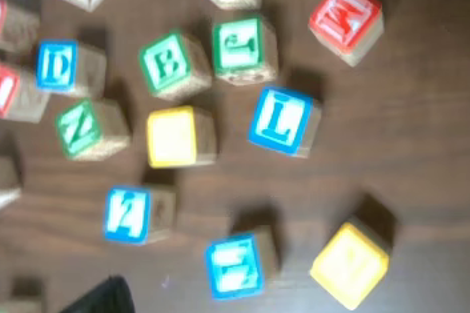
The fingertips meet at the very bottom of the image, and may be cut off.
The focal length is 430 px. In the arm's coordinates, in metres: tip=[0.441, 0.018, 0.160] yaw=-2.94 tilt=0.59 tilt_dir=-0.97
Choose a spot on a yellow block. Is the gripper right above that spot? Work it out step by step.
Yellow block: pixel (352, 263)
Where the gripper would land: (359, 238)
Offset right in the image ≈ -0.004 m
Offset up in the image ≈ -0.013 m
Image right, in the arm's axes = (cos(yaw), sin(yaw)) = (cos(-2.94), sin(-2.94)) = (-0.980, -0.200)
Image up, in the arm's axes = (-sin(yaw), cos(yaw)) = (0.200, -0.980)
Move = offset right × image right + offset up × image up = -0.004 × (-0.980, -0.200) + (-0.013) × (0.200, -0.980) = (0.001, 0.014) m
New position = tip + move = (0.441, 0.018) + (0.001, 0.014) = (0.442, 0.032) m
Length of the move = √(0.001² + 0.014²) = 0.014 m
Lined up (within 0.02 m)? 0.014 < 0.02, so yes
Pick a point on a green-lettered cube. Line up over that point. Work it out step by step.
Green-lettered cube: pixel (245, 37)
Where the gripper would land: (359, 238)
Offset right in the image ≈ -0.063 m
Offset up in the image ≈ 0.111 m
Image right, in the arm's axes = (cos(yaw), sin(yaw)) = (cos(-2.94), sin(-2.94)) = (-0.980, -0.200)
Image up, in the arm's axes = (-sin(yaw), cos(yaw)) = (0.200, -0.980)
Move = offset right × image right + offset up × image up = -0.063 × (-0.980, -0.200) + 0.111 × (0.200, -0.980) = (0.084, -0.096) m
New position = tip + move = (0.441, 0.018) + (0.084, -0.096) = (0.525, -0.078) m
Length of the move = √(0.084² + (-0.096)²) = 0.128 m
Already lined up (within 0.02 m)? 0.128 ≥ 0.02, so no
